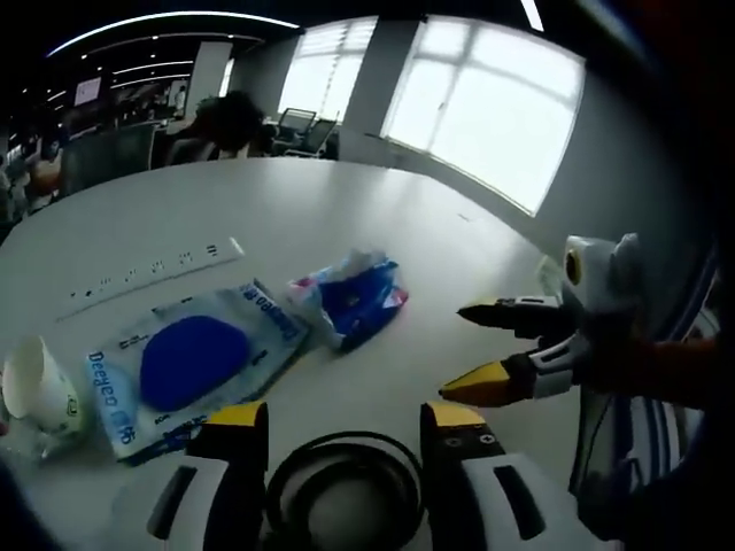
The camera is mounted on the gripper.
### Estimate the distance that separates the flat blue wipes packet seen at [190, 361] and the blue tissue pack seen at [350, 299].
0.177 m

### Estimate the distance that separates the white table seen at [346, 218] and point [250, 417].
0.411 m

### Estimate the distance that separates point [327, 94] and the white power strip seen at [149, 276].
3.260 m

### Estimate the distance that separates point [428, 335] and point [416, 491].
0.178 m

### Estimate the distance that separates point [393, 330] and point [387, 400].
0.087 m

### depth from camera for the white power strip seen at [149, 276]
0.231 m

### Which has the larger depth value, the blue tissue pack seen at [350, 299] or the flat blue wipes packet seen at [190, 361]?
The blue tissue pack

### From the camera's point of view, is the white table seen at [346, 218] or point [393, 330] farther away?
The white table seen at [346, 218]

